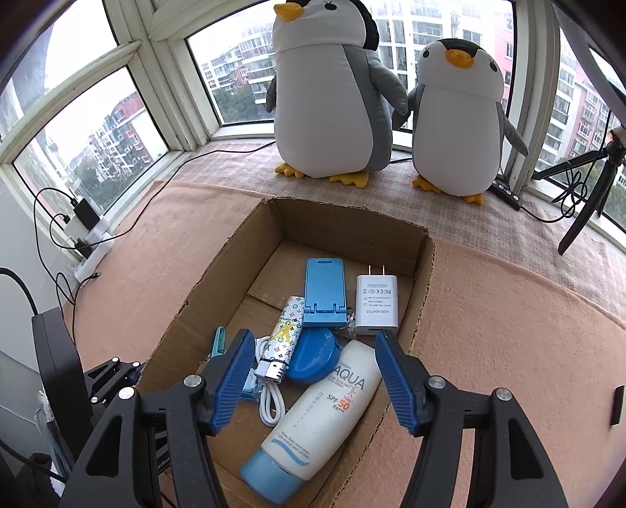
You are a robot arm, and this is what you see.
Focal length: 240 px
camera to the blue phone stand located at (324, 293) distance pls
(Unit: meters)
0.214 meters

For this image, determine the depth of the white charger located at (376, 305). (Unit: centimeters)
18.6 centimeters

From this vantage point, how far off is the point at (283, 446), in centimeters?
13.1 centimeters

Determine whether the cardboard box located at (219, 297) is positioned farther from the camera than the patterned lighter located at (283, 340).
Yes

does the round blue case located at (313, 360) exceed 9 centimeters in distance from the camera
Yes

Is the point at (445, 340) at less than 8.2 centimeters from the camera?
No

